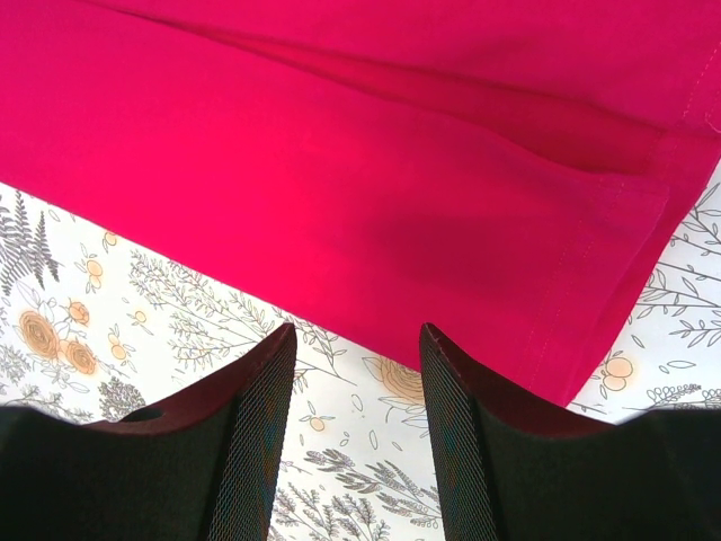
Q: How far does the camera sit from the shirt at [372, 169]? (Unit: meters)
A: 0.194 m, roughly.
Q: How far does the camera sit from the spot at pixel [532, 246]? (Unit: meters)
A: 0.181 m, roughly.
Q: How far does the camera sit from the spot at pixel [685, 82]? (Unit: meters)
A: 0.145 m, roughly.
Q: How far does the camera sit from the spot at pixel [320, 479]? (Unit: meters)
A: 0.274 m, roughly.
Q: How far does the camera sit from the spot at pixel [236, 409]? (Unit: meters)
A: 0.080 m, roughly.
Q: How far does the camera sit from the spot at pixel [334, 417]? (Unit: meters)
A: 0.252 m, roughly.
